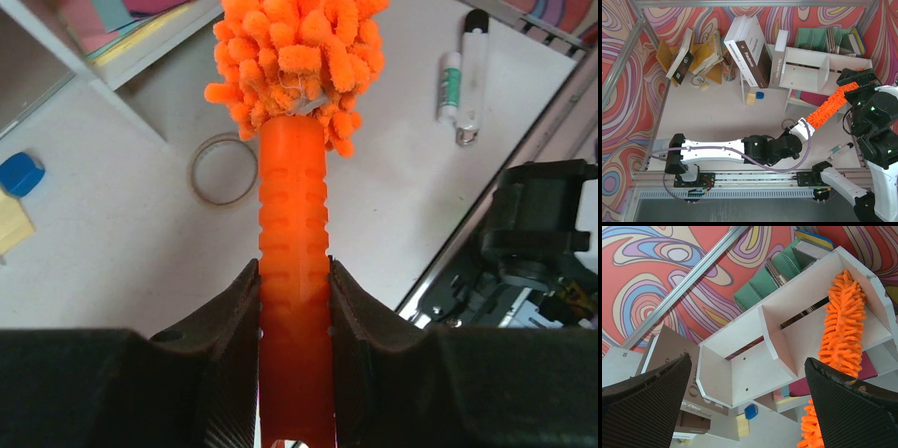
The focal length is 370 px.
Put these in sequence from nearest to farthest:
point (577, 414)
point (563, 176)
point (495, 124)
point (577, 414) → point (563, 176) → point (495, 124)

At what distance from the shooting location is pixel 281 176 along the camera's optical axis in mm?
133

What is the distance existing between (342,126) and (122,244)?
1.204ft

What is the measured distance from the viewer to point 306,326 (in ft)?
0.404

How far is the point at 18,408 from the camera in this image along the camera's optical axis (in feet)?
0.100

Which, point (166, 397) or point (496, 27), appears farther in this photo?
point (496, 27)

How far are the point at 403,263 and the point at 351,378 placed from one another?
32.5 cm

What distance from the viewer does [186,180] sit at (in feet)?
1.428

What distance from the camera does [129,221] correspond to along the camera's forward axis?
1.424 feet

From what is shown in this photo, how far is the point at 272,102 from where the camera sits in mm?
135

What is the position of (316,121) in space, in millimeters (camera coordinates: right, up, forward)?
(6, 39, 139)

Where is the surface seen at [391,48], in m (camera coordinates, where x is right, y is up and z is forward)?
(0.112, 0.213, 0.443)

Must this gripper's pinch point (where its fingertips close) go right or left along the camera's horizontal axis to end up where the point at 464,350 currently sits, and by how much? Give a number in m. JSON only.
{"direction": "right", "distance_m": 0.017}

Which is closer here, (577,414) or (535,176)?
(577,414)

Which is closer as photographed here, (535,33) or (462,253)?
(462,253)

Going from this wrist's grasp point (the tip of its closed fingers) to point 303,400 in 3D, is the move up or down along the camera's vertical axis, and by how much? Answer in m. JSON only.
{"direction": "down", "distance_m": 0.039}

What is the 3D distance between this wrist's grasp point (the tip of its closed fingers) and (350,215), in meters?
0.262

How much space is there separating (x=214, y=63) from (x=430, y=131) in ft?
0.922

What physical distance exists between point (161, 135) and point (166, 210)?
0.319ft

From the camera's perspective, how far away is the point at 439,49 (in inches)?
17.11

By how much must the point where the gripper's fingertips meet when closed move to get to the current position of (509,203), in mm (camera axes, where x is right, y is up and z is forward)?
(153, 33, 113)

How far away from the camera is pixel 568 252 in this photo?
226 millimetres

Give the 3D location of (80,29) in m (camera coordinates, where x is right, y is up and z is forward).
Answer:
(-0.200, 0.178, 0.332)

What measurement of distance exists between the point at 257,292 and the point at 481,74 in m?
0.410

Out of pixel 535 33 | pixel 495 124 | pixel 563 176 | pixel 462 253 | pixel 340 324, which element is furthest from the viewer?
pixel 535 33

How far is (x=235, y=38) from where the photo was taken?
12.8 centimetres

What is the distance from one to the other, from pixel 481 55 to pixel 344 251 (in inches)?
10.64
